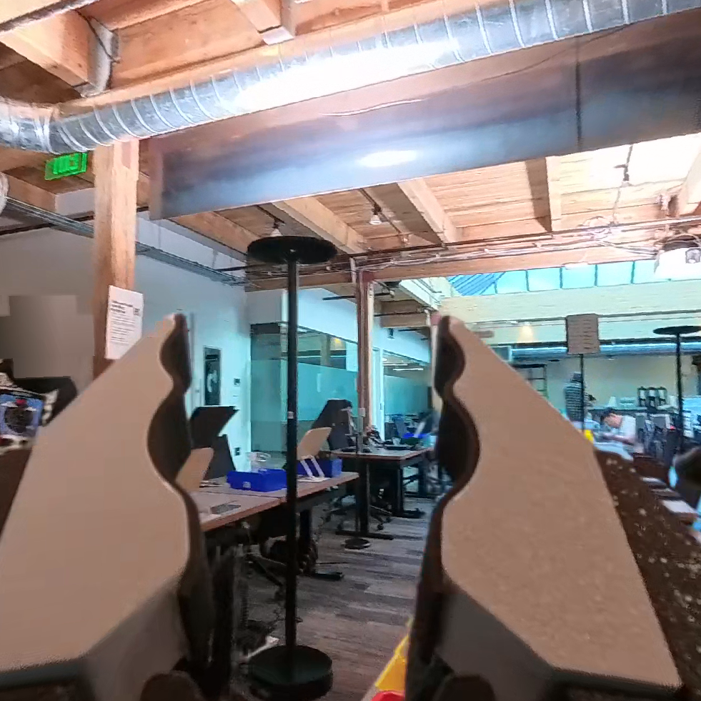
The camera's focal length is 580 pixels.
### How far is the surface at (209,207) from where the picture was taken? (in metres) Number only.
3.48

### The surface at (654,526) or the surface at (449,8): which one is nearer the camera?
surface at (654,526)

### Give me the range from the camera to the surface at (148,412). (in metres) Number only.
0.10

